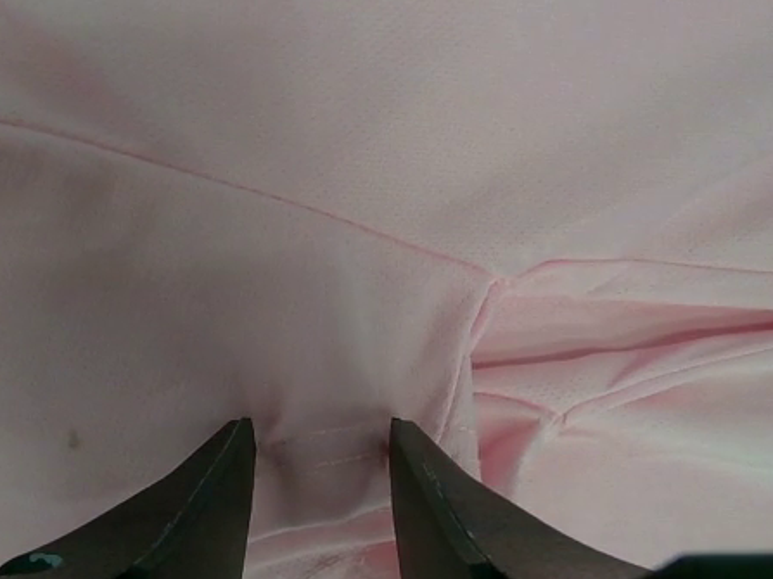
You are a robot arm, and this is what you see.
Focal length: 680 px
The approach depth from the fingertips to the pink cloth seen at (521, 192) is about 4.3 centimeters.
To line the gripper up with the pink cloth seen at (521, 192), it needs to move 4.5 centimeters right.
